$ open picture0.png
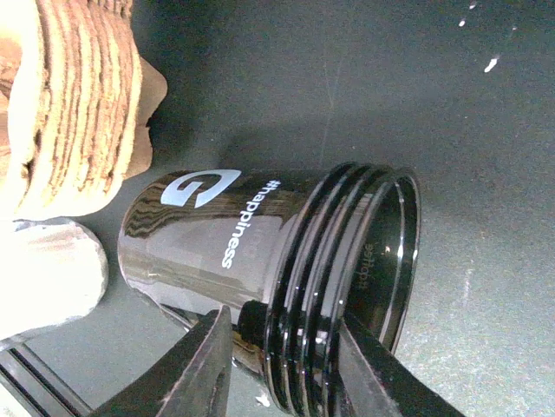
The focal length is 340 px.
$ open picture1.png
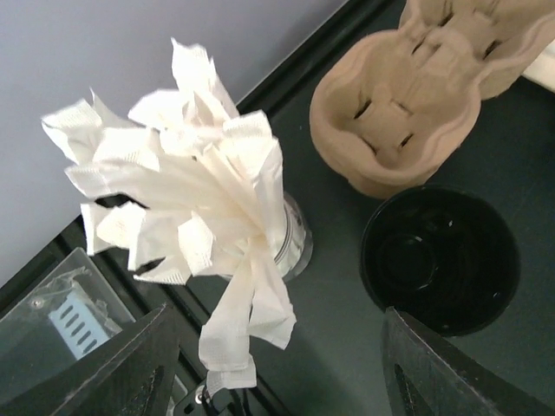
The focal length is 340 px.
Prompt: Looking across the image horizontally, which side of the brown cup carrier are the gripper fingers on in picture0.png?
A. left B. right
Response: B

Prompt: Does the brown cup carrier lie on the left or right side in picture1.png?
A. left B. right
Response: B

